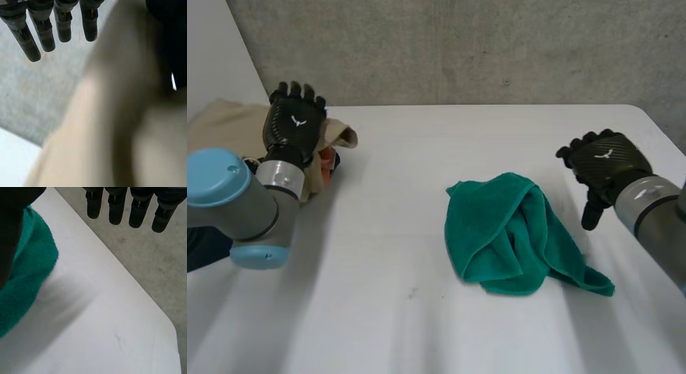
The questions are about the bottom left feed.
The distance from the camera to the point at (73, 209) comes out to 71 centimeters.
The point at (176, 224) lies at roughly 58 centimeters from the camera.
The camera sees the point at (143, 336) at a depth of 44 centimeters.
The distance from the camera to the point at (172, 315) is 68 centimeters.
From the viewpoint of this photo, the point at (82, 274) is 42 centimeters away.
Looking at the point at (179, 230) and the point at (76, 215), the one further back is the point at (76, 215).
